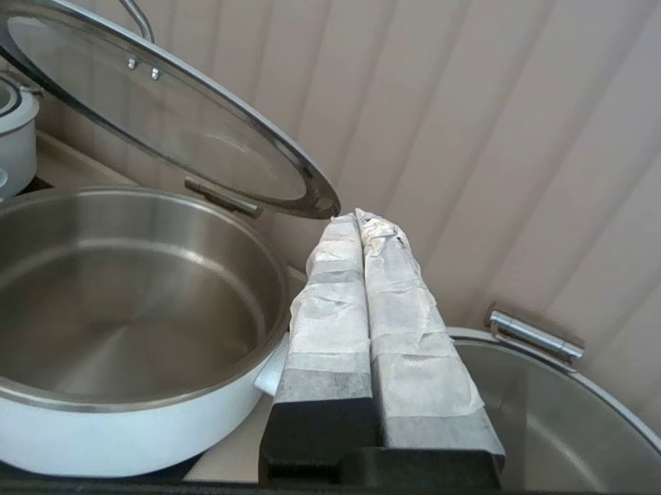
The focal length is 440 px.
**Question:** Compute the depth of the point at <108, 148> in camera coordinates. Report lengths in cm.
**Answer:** Around 73.1 centimeters

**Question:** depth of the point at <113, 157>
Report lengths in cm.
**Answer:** Around 73.6 centimeters

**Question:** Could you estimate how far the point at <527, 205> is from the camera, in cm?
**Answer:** Around 47.9 centimeters

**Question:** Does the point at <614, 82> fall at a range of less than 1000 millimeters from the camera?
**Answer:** Yes

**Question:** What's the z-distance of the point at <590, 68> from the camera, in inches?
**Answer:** Around 16.1 inches

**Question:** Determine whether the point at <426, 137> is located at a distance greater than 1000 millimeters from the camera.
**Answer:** No

